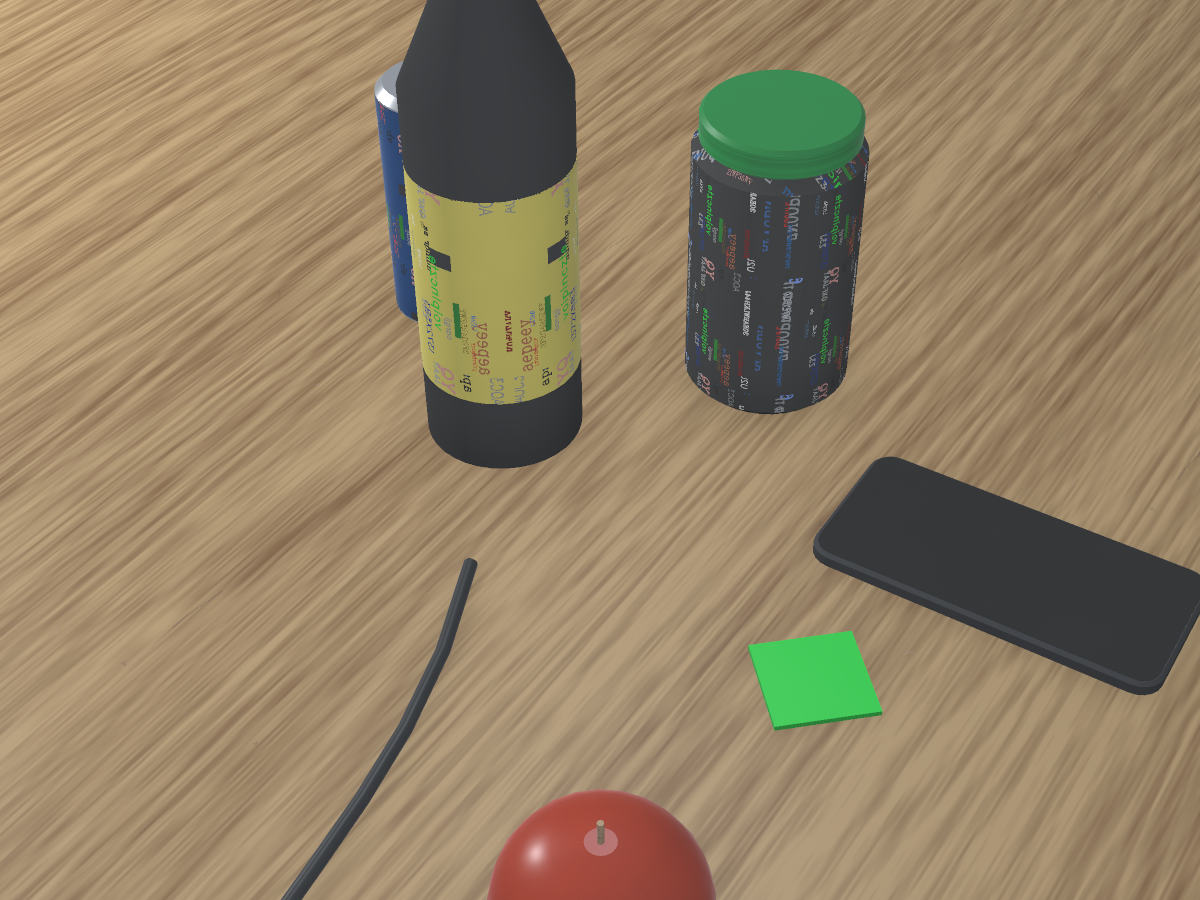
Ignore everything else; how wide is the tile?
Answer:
approximately 4.6 centimeters
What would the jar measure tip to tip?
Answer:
approximately 16.4 centimeters
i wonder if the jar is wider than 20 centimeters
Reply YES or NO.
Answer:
NO
